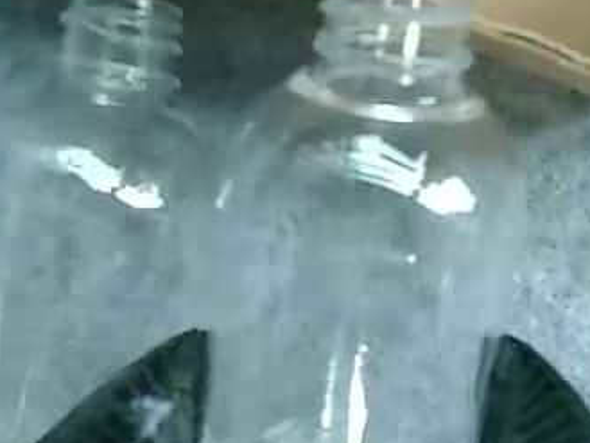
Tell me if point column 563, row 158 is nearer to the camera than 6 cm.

no

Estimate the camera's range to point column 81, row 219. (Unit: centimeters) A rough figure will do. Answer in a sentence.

The z-distance from the camera to point column 81, row 219 is 15 cm.

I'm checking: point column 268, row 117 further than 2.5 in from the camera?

yes

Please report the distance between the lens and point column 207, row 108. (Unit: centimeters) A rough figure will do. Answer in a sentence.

Along the camera's viewing axis, point column 207, row 108 is 15 cm out.

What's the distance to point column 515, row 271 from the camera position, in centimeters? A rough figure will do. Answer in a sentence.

The estimated depth of point column 515, row 271 from the camera is 15 cm.

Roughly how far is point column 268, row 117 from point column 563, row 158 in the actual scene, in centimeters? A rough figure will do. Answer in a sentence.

The 3D distance between point column 268, row 117 and point column 563, row 158 comes to 6 cm.

